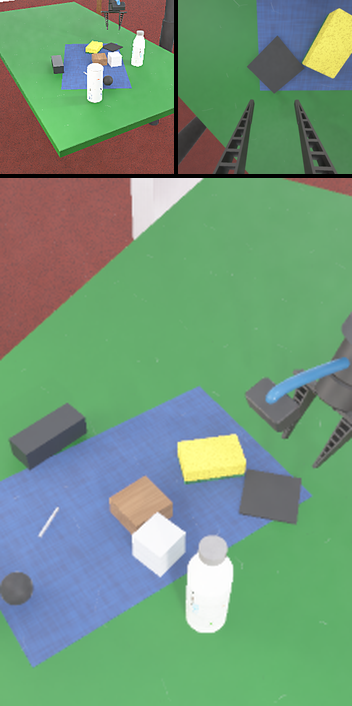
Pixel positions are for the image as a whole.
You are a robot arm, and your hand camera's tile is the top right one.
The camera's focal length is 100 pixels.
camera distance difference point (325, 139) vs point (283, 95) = 4 cm
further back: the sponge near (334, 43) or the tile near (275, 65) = the tile
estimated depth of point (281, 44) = 18 cm
